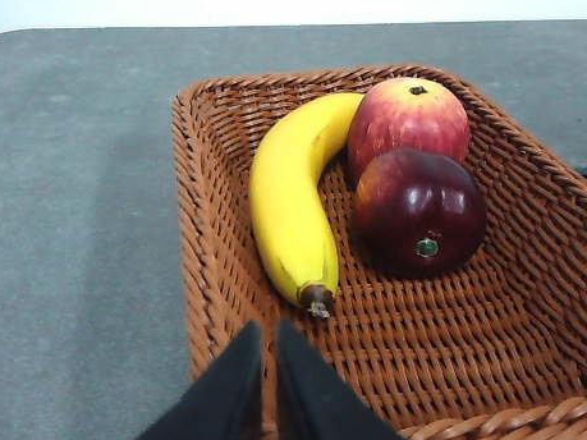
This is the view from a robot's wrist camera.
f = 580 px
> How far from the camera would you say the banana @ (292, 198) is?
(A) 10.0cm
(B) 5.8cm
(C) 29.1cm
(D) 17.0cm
C
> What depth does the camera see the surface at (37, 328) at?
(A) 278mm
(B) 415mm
A
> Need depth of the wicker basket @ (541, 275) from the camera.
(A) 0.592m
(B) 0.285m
B
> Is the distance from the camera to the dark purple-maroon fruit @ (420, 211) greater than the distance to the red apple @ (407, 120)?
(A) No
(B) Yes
A
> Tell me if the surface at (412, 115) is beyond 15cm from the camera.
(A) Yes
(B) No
A
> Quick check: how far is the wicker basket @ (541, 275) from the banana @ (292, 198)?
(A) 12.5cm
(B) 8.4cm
A
